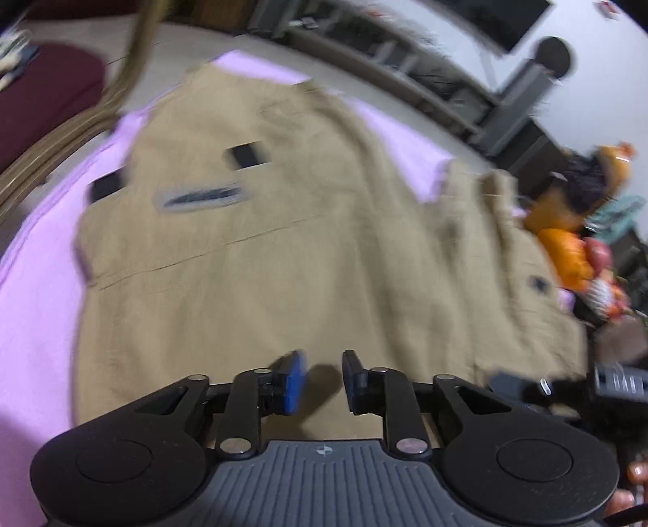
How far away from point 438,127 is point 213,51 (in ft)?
5.64

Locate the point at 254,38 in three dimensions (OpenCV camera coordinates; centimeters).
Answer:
(-52.9, -181.5, 159.3)

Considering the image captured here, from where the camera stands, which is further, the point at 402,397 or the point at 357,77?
the point at 357,77

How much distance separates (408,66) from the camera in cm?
168.3

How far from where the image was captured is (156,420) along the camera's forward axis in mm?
64

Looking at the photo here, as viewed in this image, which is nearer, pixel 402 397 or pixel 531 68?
pixel 402 397

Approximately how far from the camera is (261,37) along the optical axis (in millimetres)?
1569

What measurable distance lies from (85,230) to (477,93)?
2456 millimetres

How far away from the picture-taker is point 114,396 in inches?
4.67

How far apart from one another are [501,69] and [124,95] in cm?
255.9

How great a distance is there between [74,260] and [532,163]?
254.1cm

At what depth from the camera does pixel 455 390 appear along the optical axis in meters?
0.08

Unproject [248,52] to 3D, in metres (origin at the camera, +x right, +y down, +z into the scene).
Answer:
(-0.495, -1.480, 1.424)

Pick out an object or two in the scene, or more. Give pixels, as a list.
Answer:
- tan garment (308, 244)
- lilac sheet (37, 284)

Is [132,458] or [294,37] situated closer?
[132,458]

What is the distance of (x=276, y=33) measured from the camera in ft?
5.01

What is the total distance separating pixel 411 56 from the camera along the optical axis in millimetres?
1625

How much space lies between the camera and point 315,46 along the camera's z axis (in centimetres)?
162.8
